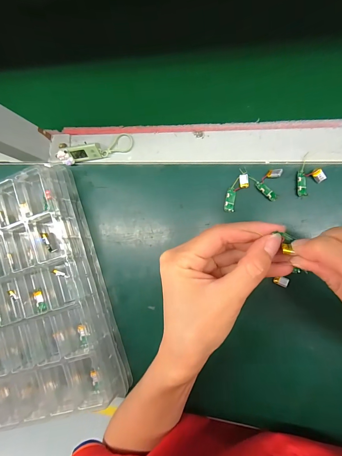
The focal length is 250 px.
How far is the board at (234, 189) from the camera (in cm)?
29.3
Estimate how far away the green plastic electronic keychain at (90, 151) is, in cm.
32.8
